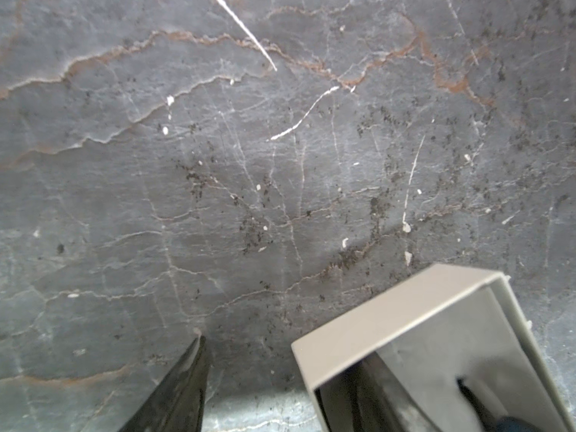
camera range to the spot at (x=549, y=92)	12.3 cm
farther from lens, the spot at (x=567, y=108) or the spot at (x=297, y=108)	the spot at (x=567, y=108)
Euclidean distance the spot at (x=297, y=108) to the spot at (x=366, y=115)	2.9 cm
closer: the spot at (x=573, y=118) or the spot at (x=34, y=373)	the spot at (x=34, y=373)
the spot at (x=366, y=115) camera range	10.3 cm
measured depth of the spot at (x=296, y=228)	10.1 cm
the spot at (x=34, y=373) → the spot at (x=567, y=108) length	24.4 cm
